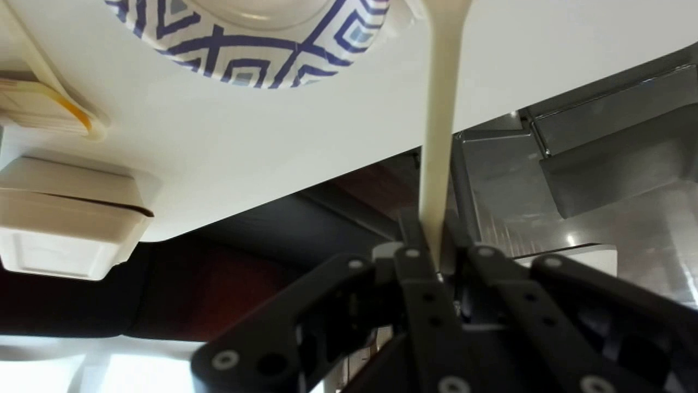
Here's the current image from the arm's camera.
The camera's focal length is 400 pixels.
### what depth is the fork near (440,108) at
14.0 centimetres or so.

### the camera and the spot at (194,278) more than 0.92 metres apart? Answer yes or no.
yes

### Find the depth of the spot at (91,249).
Its depth is about 43.2 centimetres.

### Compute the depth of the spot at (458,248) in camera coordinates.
Roughly 14.2 centimetres.

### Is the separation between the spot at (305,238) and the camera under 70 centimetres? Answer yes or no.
no

